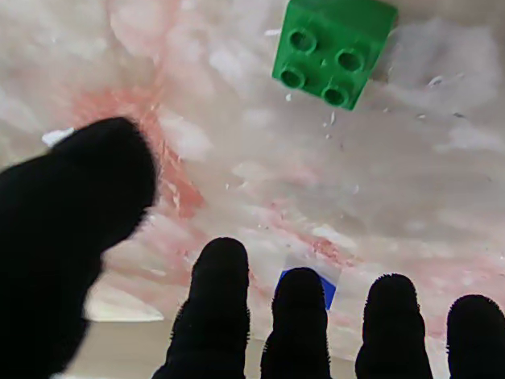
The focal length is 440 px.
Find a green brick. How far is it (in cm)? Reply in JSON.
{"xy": [337, 27], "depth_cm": 13.5}
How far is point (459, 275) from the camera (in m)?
0.26
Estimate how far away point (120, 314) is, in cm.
63.6
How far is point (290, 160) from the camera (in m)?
0.22
